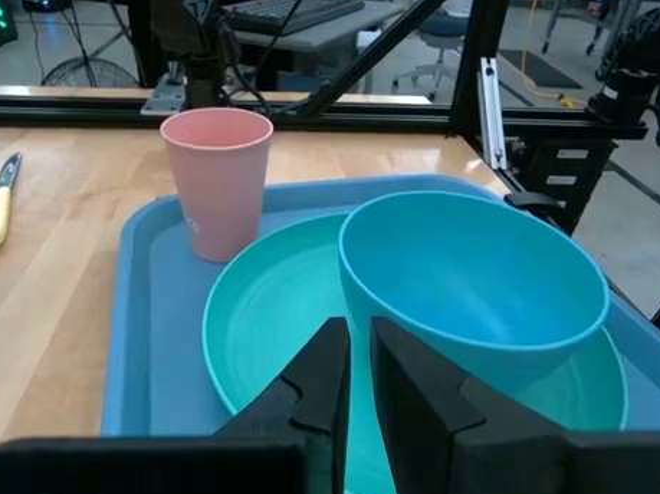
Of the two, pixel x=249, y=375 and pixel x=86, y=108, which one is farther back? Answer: pixel x=86, y=108
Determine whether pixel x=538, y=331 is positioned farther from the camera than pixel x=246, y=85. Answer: nope
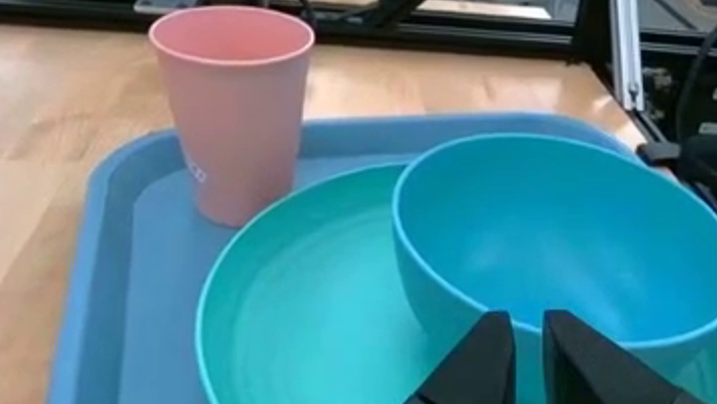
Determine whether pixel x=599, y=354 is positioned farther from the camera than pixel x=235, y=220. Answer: nope
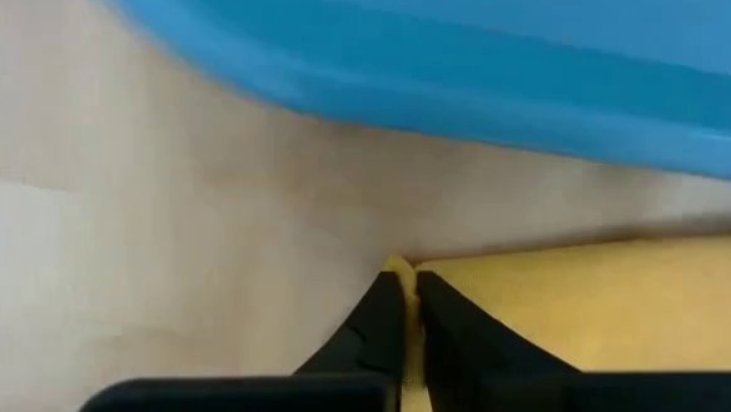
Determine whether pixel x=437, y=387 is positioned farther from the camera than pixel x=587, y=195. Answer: nope
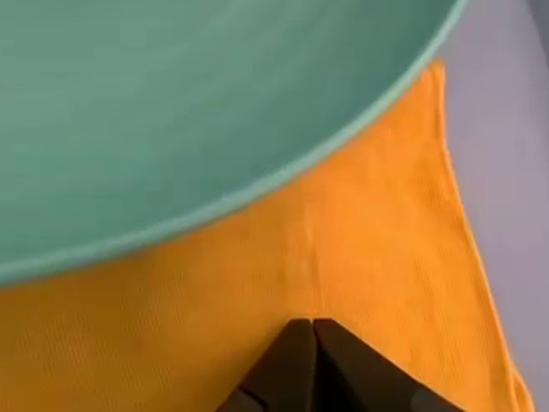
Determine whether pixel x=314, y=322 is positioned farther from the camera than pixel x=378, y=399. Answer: yep
